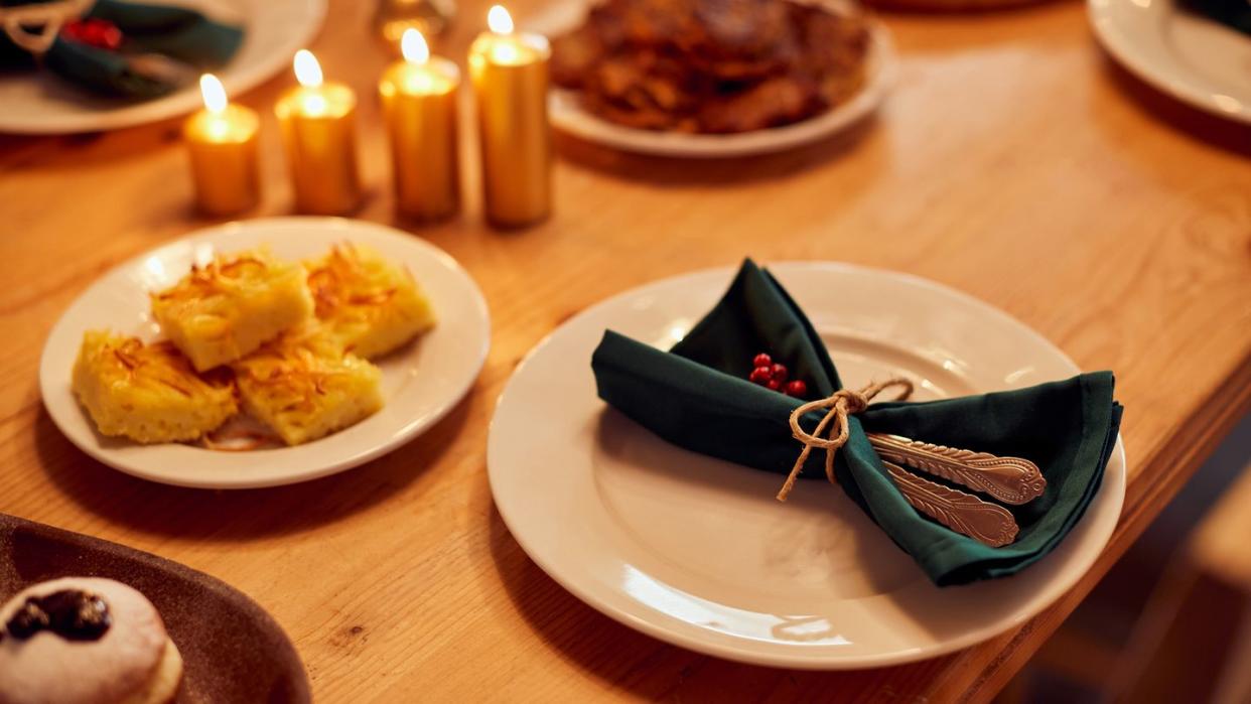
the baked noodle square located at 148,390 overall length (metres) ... 0.075
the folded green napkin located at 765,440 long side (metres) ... 0.227
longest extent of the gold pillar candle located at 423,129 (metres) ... 0.107
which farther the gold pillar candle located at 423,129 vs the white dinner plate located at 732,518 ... gold pillar candle
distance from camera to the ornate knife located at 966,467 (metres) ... 0.728
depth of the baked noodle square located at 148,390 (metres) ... 0.768
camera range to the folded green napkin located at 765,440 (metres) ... 0.759
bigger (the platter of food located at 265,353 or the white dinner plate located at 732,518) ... white dinner plate
